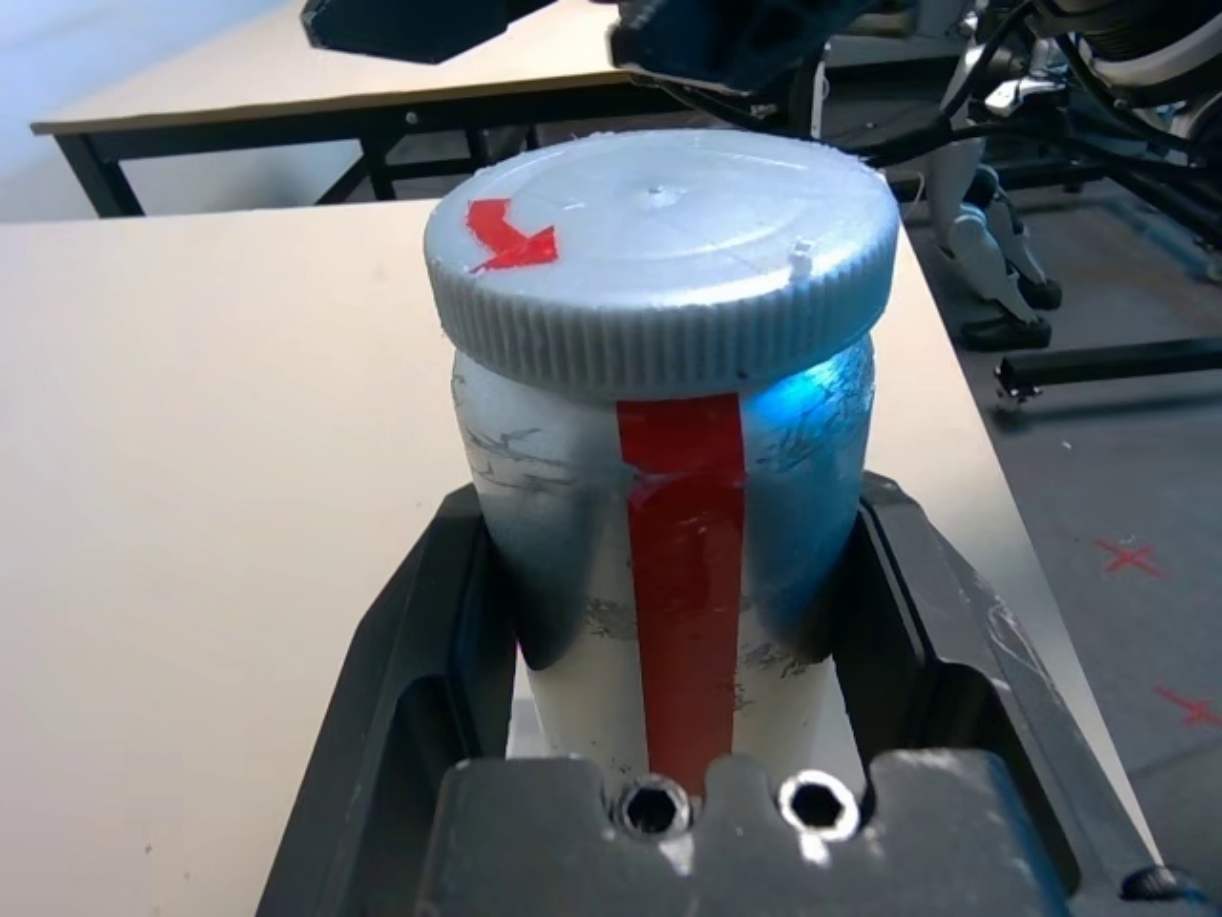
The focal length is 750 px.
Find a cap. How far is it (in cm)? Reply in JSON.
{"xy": [646, 266], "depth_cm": 7.5}
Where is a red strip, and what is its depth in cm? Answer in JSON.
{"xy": [680, 444], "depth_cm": 7.9}
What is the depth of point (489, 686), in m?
0.096
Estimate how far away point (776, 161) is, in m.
0.093
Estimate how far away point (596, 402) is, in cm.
7.7
